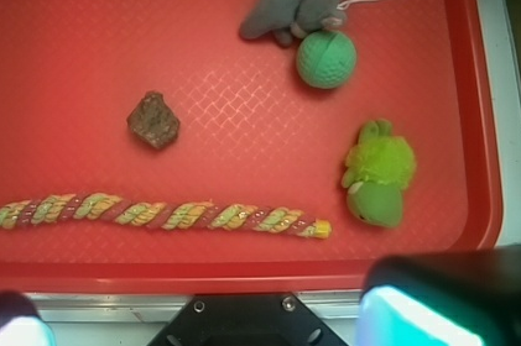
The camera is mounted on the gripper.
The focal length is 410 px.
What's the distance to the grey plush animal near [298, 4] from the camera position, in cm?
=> 29.0cm
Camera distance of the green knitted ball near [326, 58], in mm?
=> 279mm
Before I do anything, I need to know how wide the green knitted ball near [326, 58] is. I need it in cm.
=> 4.1cm
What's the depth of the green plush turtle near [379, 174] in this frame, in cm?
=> 27.1cm
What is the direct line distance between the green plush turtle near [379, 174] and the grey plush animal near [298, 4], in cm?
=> 13.3cm
